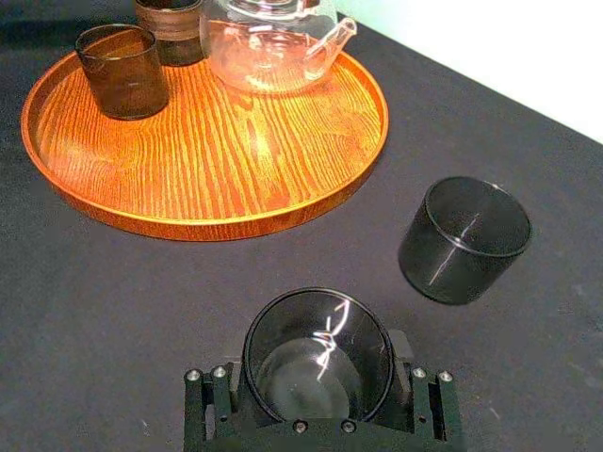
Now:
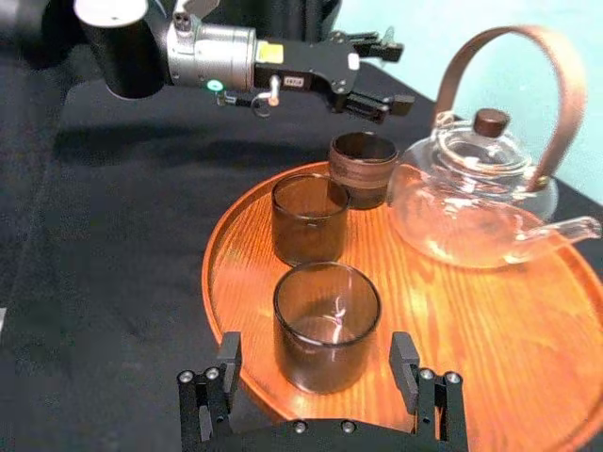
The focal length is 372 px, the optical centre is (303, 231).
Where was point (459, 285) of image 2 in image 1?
[274, 108]
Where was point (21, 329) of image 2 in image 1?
out of view
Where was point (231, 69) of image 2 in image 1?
out of view
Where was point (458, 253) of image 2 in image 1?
[269, 82]
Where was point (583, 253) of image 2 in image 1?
[373, 73]
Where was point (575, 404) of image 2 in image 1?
[357, 163]
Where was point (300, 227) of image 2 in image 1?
[112, 71]
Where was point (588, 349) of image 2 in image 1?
[369, 131]
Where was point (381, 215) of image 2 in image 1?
[202, 67]
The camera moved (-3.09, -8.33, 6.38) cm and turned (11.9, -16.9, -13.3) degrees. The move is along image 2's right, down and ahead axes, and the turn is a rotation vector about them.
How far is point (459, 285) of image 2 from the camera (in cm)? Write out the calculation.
In image 1: (274, 108)
Lens distortion: small
Without the rotation = (274, 108) rotated by (-11.9, 16.9, 13.3) degrees = (403, 196)
Parallax in y = 196 − 285 = -89 px
Pixels from centre = 196 − 231 = -35 px
Depth = (focal length × move down − pixels from centre × move ahead) ÷ parallax = (372 × (-8.33) − (-35) × 6.38) ÷ (-89) = (-3098.76 − (-223.3)) ÷ (-89) = -2875.46 ÷ (-89) = 32.3 cm
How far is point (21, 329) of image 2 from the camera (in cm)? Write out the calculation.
In image 1: out of view, so can't triangulate
Depth by eye ≈ 27.5 cm
